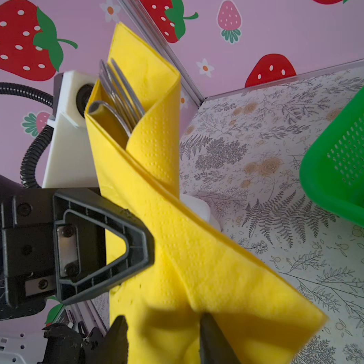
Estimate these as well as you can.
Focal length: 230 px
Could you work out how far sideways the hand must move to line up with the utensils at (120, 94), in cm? 2.0 cm left
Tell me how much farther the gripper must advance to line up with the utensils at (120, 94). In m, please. 0.061 m
